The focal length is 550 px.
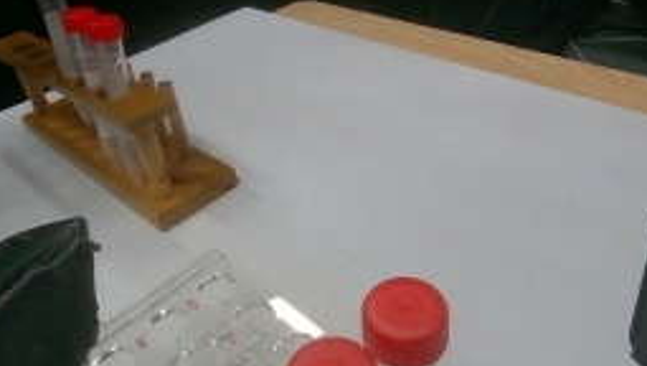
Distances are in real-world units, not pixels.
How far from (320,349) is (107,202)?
12.57 inches

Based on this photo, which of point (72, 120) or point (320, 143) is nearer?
point (320, 143)

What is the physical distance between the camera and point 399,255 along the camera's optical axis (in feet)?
1.066

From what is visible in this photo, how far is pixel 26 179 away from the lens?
0.439 m

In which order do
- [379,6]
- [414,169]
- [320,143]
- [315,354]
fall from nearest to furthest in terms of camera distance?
[315,354], [414,169], [320,143], [379,6]

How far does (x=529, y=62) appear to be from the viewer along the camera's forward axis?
0.544 m

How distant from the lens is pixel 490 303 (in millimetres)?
289

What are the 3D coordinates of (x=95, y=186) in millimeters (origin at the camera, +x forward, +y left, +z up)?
(418, 176, -3)

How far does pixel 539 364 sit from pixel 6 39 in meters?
0.472

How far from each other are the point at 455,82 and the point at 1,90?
866mm

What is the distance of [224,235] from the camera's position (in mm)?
356

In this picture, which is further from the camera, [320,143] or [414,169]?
[320,143]

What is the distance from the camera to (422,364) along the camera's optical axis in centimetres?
12.9

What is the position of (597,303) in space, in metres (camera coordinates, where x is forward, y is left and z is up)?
(0.281, -0.139, -0.062)

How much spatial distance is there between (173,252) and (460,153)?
0.211m

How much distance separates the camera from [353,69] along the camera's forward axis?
1.746 ft

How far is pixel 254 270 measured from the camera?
0.327m

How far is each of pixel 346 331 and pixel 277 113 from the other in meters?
0.245

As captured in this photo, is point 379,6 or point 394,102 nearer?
point 394,102

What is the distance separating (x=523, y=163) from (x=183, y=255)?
0.773ft

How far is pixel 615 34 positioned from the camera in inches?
76.40

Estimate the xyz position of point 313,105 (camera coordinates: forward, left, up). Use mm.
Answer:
(483, 9, 67)

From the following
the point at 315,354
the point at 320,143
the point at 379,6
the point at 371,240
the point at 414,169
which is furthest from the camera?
the point at 379,6
